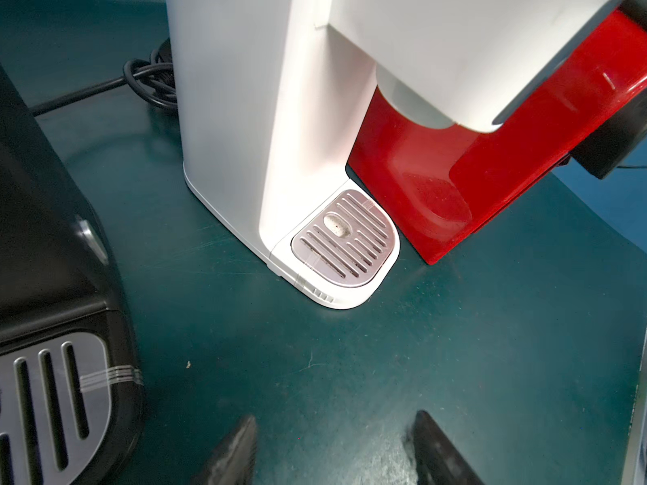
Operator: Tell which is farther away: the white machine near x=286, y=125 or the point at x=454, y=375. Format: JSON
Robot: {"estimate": "point at x=454, y=375"}
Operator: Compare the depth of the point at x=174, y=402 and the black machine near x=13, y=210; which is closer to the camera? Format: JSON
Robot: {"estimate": "black machine near x=13, y=210"}
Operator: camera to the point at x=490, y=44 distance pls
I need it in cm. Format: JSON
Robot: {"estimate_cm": 9.1}
